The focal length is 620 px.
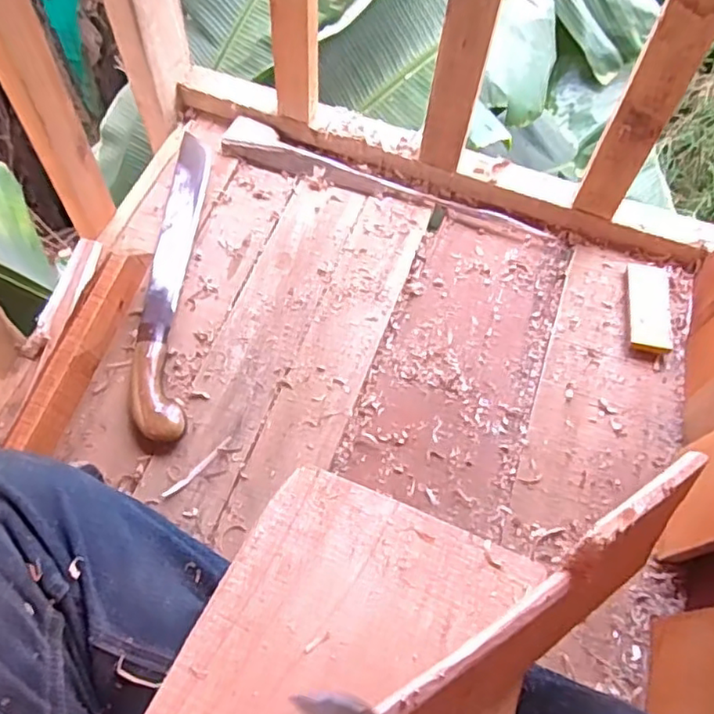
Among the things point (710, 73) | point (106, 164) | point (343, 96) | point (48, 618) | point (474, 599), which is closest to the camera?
point (48, 618)

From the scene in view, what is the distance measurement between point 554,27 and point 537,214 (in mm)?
868

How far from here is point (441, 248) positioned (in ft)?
2.551

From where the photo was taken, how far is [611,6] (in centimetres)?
142.3

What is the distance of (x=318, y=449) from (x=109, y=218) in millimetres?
402

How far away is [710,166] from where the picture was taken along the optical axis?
227.6cm

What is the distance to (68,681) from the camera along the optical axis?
14.11 inches

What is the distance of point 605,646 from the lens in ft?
1.857

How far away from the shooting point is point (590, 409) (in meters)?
0.677

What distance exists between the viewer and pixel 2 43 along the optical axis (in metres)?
0.558

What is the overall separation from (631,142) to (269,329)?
17.78 inches

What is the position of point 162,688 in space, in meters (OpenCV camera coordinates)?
(-0.117, 0.199, 0.370)

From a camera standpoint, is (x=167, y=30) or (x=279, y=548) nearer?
(x=279, y=548)

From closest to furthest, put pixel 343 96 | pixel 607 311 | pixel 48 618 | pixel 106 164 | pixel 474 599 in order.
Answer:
pixel 48 618 → pixel 474 599 → pixel 607 311 → pixel 343 96 → pixel 106 164

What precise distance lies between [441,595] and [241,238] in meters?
0.509

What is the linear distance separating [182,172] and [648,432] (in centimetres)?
64.7

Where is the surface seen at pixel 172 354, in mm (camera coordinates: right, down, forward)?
(-206, -3, 691)

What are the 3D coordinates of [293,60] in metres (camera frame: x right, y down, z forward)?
(-0.075, -0.354, 0.738)

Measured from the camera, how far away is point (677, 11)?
1.860ft

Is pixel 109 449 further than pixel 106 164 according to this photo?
No

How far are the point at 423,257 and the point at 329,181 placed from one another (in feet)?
0.536

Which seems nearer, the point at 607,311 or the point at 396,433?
the point at 396,433

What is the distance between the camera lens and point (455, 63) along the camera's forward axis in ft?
2.183
